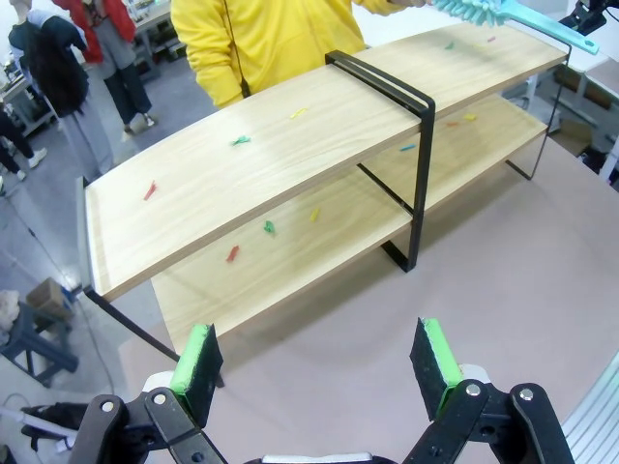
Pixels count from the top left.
1. Give me the depth of point x=538, y=201. [cm] Format: JSON
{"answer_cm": 68.8}
2. From the camera, how far is point x=203, y=353 in cm? Format: JSON
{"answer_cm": 11.2}
3. Point x=204, y=18 is how far from the camera in cm? Format: JSON
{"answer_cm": 64.2}
4. Tell me how far it is between point x=203, y=353 and point x=63, y=338. [cm] Format: JSON
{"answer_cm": 213.4}
